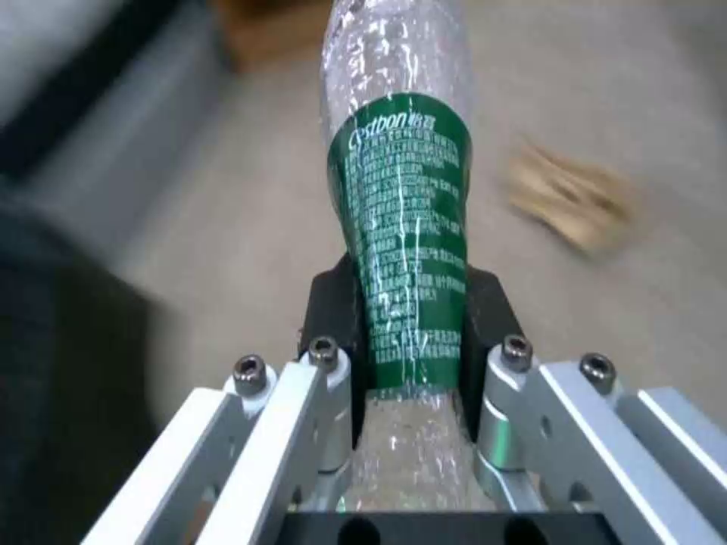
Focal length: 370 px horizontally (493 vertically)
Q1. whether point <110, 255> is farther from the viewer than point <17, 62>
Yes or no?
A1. yes

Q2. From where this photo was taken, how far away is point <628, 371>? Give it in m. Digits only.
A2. 0.392

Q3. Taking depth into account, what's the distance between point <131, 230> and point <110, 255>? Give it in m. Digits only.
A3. 0.061

